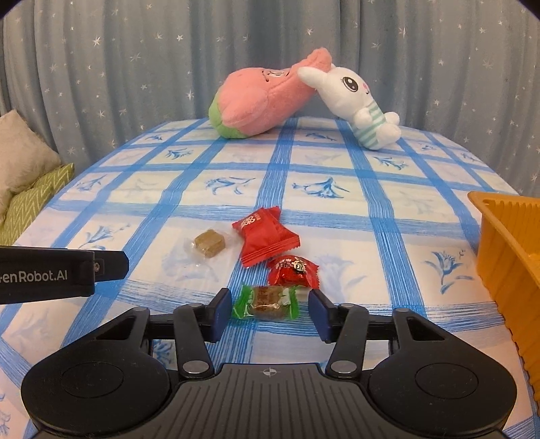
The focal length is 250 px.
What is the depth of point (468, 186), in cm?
29.4
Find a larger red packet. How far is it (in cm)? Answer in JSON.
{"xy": [267, 235], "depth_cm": 18.9}
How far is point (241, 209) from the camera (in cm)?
24.9
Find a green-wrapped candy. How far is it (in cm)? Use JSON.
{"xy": [267, 302], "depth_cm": 15.0}
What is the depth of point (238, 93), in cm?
35.6
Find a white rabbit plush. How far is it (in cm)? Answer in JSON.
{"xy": [354, 101], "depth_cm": 32.8}
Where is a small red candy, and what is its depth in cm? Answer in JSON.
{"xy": [293, 270], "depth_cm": 16.9}
